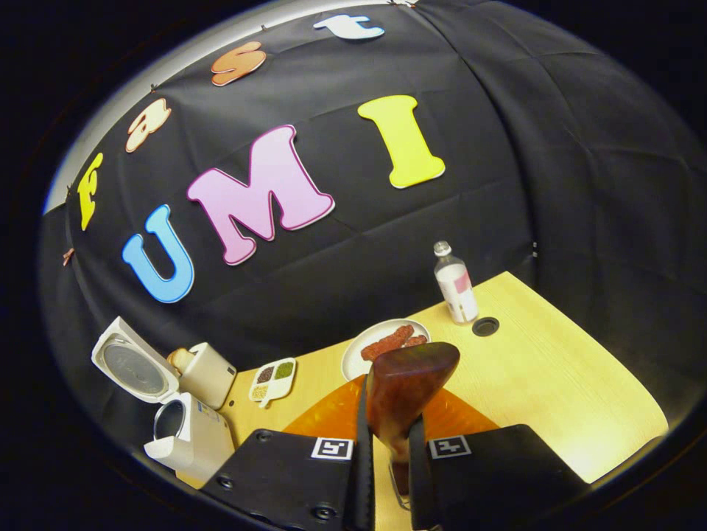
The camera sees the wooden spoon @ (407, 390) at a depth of 2.7 inches.
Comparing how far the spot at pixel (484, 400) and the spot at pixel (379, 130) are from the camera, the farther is the spot at pixel (379, 130).
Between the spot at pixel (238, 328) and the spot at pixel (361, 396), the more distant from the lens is the spot at pixel (238, 328).
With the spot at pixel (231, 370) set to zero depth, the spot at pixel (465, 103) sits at -5.7 inches.
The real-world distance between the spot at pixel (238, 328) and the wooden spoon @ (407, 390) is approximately 30.3 inches.
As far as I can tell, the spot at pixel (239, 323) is 27.2 inches from the camera.
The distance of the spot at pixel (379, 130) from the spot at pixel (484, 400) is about 28.3 inches.
